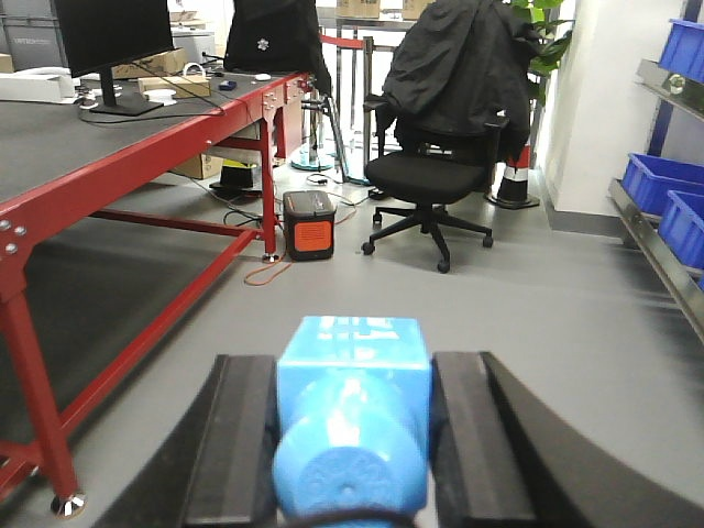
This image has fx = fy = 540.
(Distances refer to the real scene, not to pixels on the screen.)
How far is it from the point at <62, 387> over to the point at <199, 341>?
approx. 0.43 m

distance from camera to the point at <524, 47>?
approx. 2.34 m

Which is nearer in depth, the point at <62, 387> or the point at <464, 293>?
the point at <62, 387>

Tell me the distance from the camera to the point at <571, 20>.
approx. 2.82 m

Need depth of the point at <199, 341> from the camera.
approx. 1.90 m

